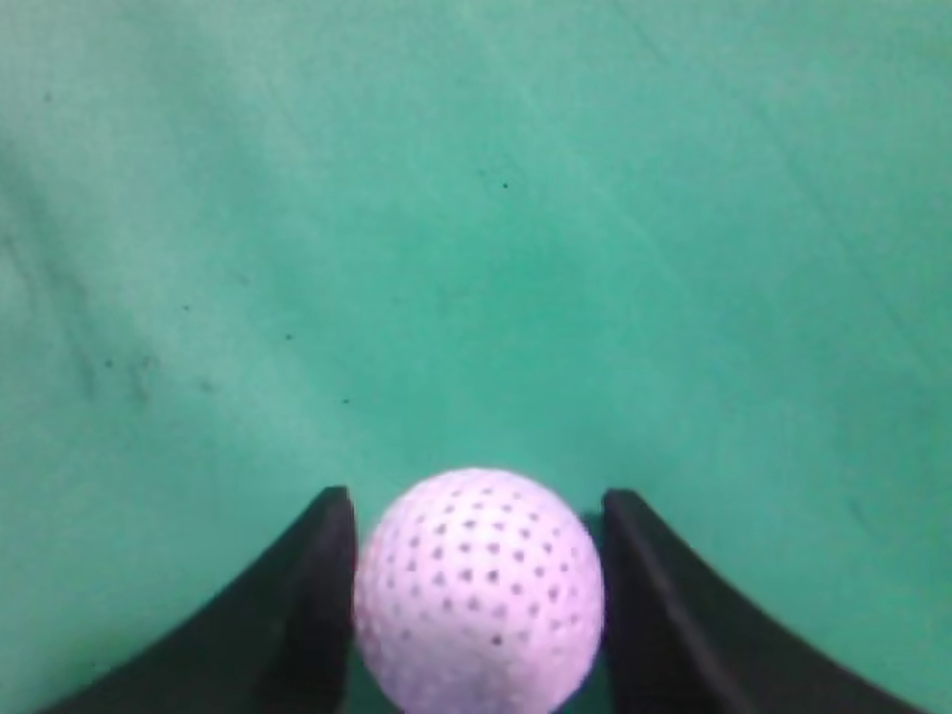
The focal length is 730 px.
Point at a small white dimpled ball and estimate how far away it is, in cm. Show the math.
Pixel: (481, 591)
Endpoints: (354, 591), (603, 591)
Span in the image = 603 - 354 = 249 px
True span: about 3.9 cm
Depth = focal length * true span / span in the image = 730 * 3.9 / 249 = 11.4 cm
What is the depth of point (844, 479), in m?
0.142
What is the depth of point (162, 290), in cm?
14.0
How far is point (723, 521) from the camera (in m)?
0.143
